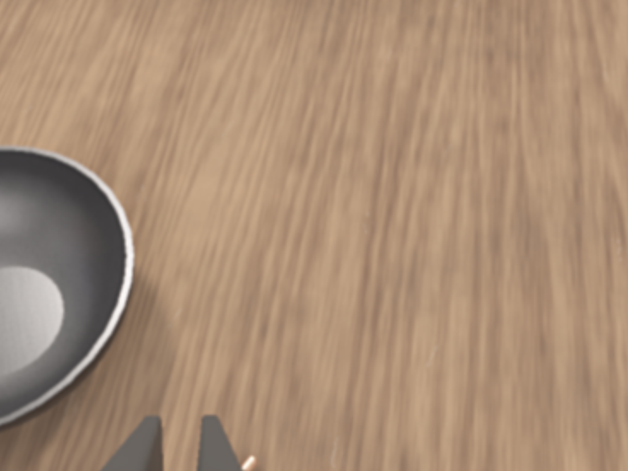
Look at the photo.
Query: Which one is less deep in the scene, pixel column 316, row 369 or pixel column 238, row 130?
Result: pixel column 316, row 369
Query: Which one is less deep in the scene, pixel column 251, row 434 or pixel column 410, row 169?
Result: pixel column 251, row 434
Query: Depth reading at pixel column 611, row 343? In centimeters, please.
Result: 43.3
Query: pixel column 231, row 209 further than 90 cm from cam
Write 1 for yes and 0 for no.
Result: 0
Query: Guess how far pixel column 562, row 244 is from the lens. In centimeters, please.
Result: 47.3
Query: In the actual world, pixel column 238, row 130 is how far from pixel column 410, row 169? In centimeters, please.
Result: 13.3
